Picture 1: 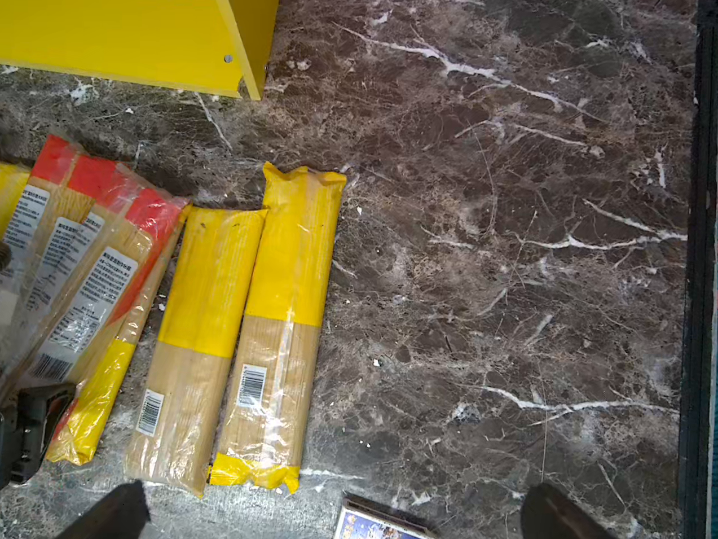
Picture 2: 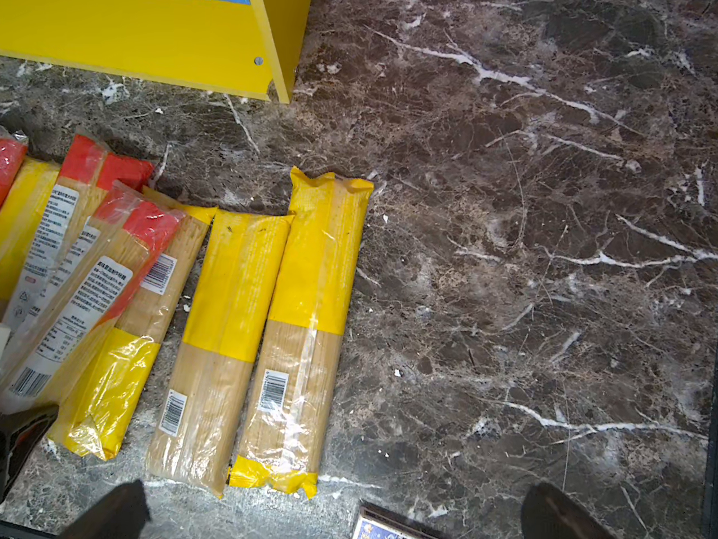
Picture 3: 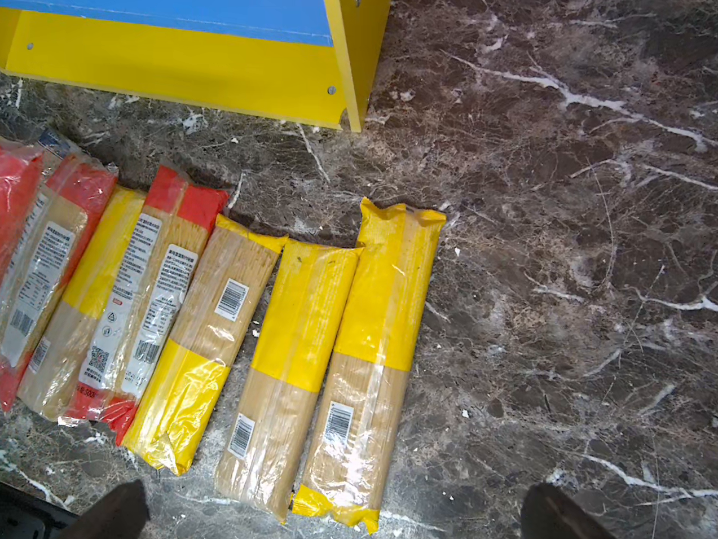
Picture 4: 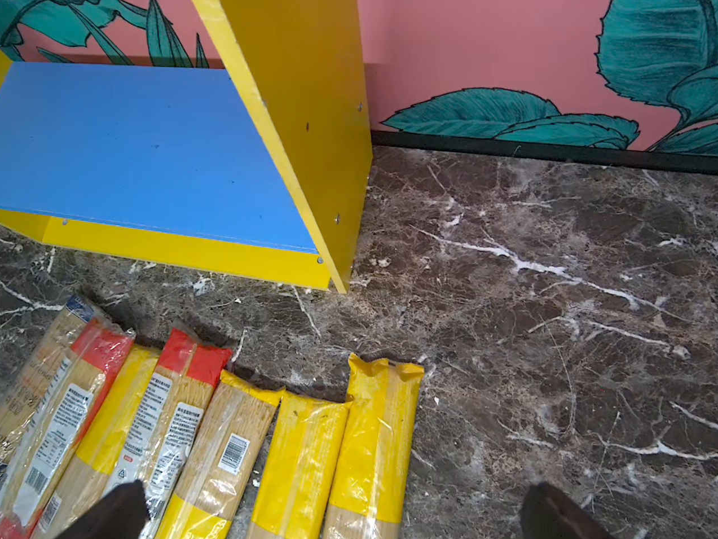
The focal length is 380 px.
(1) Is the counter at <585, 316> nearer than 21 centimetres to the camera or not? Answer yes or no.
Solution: no
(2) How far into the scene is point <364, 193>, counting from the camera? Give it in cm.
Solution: Looks like 53.4 centimetres.
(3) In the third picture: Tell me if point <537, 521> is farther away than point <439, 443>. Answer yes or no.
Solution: no
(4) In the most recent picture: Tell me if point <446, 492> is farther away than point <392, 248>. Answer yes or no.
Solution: no
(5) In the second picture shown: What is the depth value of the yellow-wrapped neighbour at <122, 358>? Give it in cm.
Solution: Roughly 37.1 centimetres from the viewpoint.
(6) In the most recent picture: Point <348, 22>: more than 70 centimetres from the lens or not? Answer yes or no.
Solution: no
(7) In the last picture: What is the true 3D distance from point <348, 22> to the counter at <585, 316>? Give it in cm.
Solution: ~40.3 centimetres
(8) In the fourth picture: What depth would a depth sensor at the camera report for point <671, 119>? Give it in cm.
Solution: The depth is 50.9 centimetres.
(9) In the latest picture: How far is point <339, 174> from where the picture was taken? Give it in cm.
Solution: The depth is 37.9 centimetres.
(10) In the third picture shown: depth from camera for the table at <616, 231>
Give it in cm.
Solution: The camera is 41.0 centimetres from the table at <616, 231>.
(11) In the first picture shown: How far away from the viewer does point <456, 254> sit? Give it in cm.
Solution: Roughly 43.0 centimetres from the viewpoint.
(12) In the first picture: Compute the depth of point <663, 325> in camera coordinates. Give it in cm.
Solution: I'd estimate 43.2 centimetres.
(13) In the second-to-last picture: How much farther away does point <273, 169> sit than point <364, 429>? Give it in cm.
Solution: Estimated 7.7 centimetres.
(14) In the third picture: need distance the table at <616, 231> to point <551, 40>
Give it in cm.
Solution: I'd say 20.7 centimetres.
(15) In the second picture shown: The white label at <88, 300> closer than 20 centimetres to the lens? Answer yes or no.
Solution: no
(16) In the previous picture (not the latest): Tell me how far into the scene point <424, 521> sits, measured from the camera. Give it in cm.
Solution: Estimated at 38.3 centimetres.
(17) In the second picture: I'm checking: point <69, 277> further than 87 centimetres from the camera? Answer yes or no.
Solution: no
